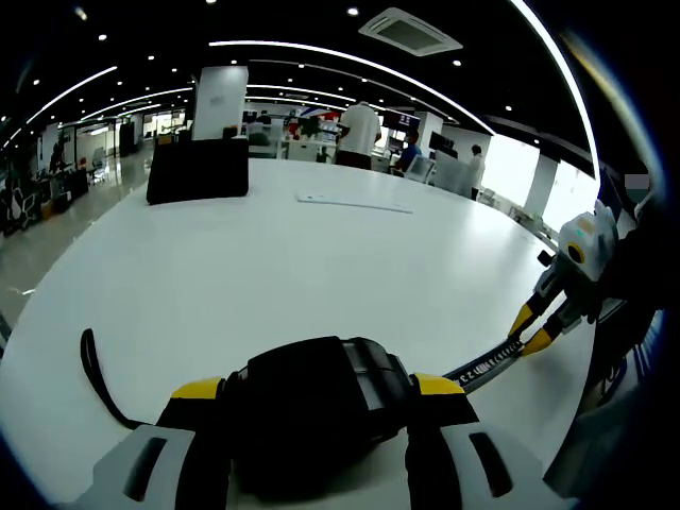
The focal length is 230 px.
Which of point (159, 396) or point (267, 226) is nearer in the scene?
point (159, 396)

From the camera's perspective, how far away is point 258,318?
7.03 inches

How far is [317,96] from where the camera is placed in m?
5.217

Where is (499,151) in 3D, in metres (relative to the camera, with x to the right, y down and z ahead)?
(4.593, -3.106, 4.170)

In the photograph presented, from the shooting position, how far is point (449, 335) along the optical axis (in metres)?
0.193

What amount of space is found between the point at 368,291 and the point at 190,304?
17.4 cm

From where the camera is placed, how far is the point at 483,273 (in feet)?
1.018

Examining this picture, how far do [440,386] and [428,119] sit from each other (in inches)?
284.71

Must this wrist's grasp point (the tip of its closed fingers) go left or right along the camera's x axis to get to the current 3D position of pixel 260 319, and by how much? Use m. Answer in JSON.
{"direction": "left", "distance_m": 0.060}

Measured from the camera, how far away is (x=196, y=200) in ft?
1.165

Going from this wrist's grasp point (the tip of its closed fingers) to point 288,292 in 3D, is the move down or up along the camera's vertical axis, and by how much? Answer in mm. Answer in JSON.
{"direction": "up", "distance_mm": 34}

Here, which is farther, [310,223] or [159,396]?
[310,223]

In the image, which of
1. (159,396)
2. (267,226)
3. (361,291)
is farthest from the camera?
(267,226)

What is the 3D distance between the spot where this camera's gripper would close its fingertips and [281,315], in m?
0.085

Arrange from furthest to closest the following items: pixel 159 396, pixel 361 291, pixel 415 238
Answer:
pixel 415 238
pixel 361 291
pixel 159 396

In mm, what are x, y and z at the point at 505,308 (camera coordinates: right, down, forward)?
(246, 58, 241)

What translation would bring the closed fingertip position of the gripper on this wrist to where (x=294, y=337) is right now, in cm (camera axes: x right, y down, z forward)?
(-3.1, -0.3, 5.5)

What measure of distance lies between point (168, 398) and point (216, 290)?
0.112 m

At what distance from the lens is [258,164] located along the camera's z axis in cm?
66.7

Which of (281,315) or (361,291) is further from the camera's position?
(361,291)

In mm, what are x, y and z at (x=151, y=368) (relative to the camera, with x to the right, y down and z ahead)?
(-131, 75, 115)

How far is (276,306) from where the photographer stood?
19.3 cm

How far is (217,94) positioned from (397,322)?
5340mm

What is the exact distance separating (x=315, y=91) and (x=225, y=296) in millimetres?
6918

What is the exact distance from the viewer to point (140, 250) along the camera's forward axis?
21.6 cm

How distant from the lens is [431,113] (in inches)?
198.21

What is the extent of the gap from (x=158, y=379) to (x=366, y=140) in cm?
286.4
